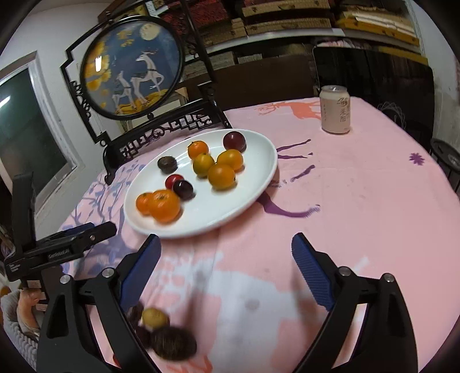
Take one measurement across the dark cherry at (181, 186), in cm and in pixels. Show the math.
Real size ≈ 3.4 cm
Endpoints: (176, 181), (192, 197)
Size in pixels = sqrt((192 - 176)^2 + (197 - 181)^2) = 23 px
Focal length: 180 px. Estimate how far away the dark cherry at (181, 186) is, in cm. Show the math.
Depth = focal length * real size / size in pixels = 180 * 3.4 / 23 = 26.6 cm
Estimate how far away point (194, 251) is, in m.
0.195
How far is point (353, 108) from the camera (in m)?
0.363
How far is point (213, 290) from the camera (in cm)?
15.2
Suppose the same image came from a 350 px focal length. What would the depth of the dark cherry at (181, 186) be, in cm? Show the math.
Depth = focal length * real size / size in pixels = 350 * 3.4 / 23 = 51.7 cm
